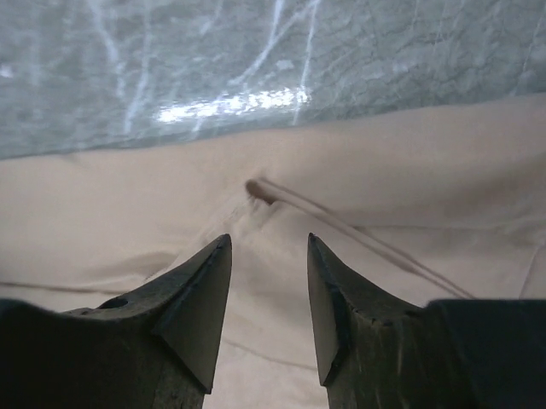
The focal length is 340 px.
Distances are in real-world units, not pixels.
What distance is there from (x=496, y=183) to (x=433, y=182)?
0.03 meters

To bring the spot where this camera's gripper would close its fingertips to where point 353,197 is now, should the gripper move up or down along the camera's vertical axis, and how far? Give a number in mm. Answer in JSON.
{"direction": "up", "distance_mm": 21}

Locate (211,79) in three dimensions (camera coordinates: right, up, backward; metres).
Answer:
(-0.039, 0.070, -0.191)

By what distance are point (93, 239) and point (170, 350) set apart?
0.21 metres

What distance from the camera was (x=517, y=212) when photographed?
0.509ft

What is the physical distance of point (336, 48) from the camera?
0.552 feet

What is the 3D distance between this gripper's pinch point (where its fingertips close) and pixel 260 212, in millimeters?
38

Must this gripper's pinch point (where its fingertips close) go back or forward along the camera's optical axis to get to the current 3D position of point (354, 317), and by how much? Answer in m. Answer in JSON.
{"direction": "back", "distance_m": 0.085}

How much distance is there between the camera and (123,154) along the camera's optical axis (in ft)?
0.70

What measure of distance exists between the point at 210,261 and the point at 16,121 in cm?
22.6

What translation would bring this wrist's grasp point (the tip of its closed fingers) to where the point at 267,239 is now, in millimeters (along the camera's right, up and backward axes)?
(-2, -2, -40)

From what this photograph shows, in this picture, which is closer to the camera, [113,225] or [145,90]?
[145,90]

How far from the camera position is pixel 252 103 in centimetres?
18.8

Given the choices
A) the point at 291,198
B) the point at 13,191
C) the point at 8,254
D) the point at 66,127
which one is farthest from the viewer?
the point at 8,254

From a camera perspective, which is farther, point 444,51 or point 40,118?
point 40,118

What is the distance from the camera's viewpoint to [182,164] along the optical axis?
196 millimetres

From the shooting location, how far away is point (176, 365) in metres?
0.07

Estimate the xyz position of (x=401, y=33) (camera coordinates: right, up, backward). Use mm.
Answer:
(58, 81, -159)

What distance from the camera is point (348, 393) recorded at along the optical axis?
6.9cm

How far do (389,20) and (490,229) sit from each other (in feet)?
0.37

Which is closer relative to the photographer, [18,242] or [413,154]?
[413,154]

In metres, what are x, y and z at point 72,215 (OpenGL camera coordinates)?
(-0.155, -0.009, -0.248)

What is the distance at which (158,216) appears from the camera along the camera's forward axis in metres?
0.21

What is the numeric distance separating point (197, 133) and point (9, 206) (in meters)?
0.18

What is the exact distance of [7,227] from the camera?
273mm

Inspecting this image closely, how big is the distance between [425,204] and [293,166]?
0.07 m

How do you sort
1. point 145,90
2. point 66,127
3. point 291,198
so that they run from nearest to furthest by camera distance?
point 291,198, point 145,90, point 66,127
